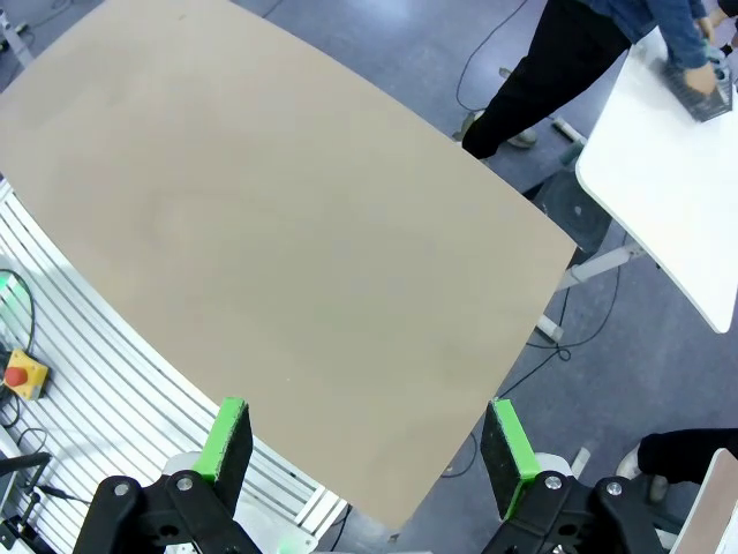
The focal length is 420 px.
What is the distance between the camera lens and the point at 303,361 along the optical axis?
598 mm

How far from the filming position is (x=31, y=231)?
688mm

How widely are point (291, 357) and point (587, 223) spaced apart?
3.802 feet

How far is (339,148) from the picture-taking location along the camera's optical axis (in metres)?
0.685

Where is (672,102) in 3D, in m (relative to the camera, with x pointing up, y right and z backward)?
(0.546, 0.895, -0.915)

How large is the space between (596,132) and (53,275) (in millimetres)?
1218

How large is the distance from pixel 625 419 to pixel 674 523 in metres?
0.576

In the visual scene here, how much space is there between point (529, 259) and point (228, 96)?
0.617m

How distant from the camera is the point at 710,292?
0.785 meters

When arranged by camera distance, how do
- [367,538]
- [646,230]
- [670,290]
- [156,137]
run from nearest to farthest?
[156,137]
[646,230]
[367,538]
[670,290]

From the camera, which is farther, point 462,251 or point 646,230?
point 646,230

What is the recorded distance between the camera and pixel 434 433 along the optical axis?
1.988 ft

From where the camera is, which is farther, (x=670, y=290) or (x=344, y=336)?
(x=670, y=290)

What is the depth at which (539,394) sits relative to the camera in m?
1.599

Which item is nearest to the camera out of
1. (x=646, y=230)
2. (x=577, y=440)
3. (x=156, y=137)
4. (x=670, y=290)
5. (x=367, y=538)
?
(x=156, y=137)

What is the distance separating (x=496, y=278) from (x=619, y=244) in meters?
1.525

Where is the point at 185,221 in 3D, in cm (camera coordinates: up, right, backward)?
(10.4, -29.5, -61.4)

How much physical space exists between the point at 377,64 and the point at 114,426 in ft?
6.034

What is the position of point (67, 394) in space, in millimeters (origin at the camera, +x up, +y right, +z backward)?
(-208, -588, -639)

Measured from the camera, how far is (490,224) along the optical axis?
702mm

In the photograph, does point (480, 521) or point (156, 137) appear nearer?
point (156, 137)

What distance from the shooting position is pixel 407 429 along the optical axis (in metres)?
0.600

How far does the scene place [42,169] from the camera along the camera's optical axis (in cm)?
58.7
